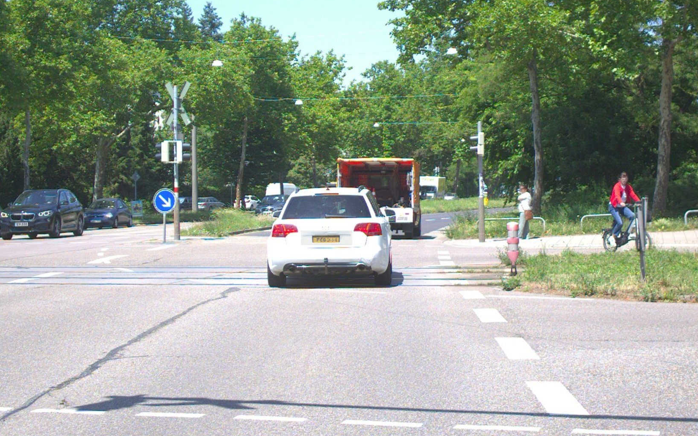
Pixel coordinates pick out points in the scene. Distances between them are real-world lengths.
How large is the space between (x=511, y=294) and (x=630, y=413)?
31.4 feet

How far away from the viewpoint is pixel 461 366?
11.5 m

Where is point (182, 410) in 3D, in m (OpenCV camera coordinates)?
(-1.08, 1.25, 9.57)

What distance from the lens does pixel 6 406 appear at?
9.79 m

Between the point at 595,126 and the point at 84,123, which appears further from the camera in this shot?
the point at 84,123

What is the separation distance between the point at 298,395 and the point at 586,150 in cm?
4780

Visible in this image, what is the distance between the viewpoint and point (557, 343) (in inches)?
512

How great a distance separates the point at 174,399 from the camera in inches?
392

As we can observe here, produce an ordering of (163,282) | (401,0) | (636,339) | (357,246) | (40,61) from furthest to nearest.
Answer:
1. (40,61)
2. (401,0)
3. (163,282)
4. (357,246)
5. (636,339)

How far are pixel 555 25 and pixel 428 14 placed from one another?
8.21m

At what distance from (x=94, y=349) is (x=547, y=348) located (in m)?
3.96

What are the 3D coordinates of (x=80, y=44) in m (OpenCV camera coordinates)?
(-13.39, -8.61, 72.74)

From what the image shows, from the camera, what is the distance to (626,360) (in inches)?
467

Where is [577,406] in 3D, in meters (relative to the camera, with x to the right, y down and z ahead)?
(1.50, 1.23, 9.62)

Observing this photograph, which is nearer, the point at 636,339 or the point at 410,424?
the point at 410,424

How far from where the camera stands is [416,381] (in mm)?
10789

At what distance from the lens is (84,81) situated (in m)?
78.2

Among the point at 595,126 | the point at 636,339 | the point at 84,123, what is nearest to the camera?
the point at 636,339

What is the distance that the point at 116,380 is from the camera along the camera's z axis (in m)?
10.9

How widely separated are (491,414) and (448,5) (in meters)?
43.2

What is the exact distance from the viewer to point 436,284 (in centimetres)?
2146

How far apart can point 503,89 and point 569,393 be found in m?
50.6

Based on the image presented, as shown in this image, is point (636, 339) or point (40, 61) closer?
point (636, 339)
